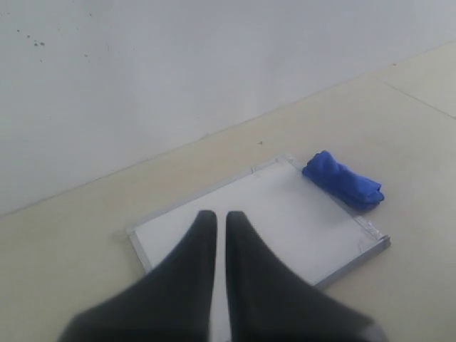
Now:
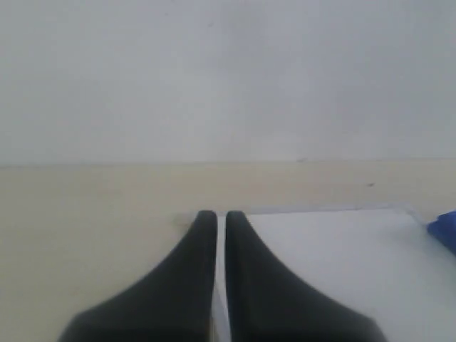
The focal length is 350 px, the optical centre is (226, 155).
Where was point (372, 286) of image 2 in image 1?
[271, 236]
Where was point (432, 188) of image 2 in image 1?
[305, 130]
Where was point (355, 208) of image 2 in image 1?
[251, 171]
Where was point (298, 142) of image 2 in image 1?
[195, 126]
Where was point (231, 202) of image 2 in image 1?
[155, 203]
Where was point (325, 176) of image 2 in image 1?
[225, 147]
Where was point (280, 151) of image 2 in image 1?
[182, 138]
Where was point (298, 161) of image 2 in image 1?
[200, 140]
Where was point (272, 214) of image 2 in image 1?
[190, 202]
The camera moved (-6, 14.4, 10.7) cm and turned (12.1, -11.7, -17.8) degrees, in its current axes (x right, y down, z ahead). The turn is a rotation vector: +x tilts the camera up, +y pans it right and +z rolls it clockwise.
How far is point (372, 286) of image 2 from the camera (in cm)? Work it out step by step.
Match in image 1: (271, 236)
Lens distortion: small
Without the rotation = (271, 236) rotated by (-12.1, 11.7, 17.8) degrees = (309, 347)
Parallax in x = 309 - 372 = -63 px
Pixels from centre = 309 - 226 = 83 px
Depth = (focal length · move right - pixels from centre · move ahead) / parallax = (350 · (-6) - 83 · 10.7) / (-63) = (-2100 - 888.1) / (-63) = -2988.1 / (-63) = 47.4 cm
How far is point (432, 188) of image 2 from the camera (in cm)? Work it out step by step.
Match in image 1: (305, 130)
Lens distortion: small
Without the rotation = (305, 130) rotated by (-12.1, 11.7, 17.8) degrees = (378, 244)
Parallax in y = 244 - 188 = 56 px
Pixels from centre = 244 - 155 = 89 px
Depth = (focal length · move down - pixels from centre · move ahead) / parallax = (350 · 14.4 - 89 · 10.7) / 56 = (5040 - 952.3) / 56 = 4087.7 / 56 = 73.0 cm
